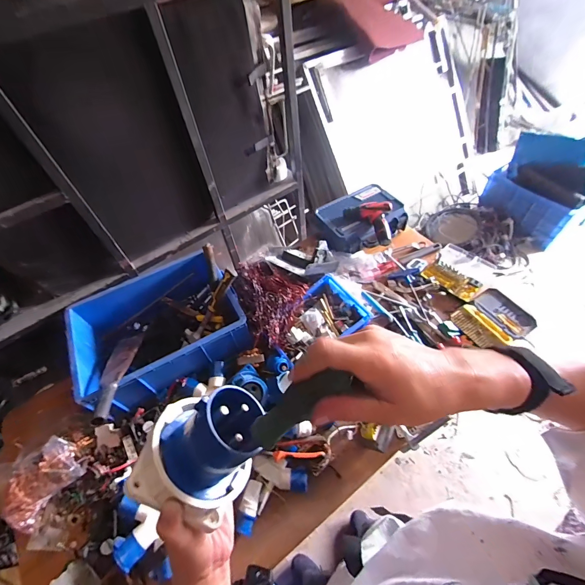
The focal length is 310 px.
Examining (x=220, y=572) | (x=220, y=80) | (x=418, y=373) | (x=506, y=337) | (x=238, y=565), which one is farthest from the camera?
(x=506, y=337)

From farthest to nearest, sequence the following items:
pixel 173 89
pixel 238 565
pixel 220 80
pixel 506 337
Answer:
pixel 506 337 → pixel 220 80 → pixel 173 89 → pixel 238 565

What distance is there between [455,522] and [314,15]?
2583 millimetres

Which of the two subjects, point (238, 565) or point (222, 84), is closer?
point (238, 565)

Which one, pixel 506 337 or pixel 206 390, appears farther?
pixel 506 337

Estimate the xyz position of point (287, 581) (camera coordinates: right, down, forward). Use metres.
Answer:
(-0.019, 1.096, 1.178)

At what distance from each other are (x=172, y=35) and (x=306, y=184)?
5.268ft

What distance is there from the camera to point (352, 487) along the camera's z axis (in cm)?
83.1

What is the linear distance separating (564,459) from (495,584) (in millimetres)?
154

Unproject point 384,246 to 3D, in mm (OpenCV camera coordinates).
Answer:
(361, -181, 1224)

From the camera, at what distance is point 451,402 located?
231mm

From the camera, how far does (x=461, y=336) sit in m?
1.037

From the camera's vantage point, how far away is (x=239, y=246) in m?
1.565

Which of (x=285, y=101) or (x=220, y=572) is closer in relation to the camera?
(x=220, y=572)

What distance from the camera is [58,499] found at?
0.816 metres

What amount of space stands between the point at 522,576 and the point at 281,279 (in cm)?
85.2

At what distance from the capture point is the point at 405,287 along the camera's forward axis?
1151 mm

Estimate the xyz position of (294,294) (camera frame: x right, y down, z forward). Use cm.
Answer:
(0.5, 0.7, 100.6)

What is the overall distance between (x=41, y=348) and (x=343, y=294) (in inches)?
62.57

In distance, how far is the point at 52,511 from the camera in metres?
0.802

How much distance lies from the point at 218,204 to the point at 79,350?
2.123 feet

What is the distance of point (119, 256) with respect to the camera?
101.2 cm

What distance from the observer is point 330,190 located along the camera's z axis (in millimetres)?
2107
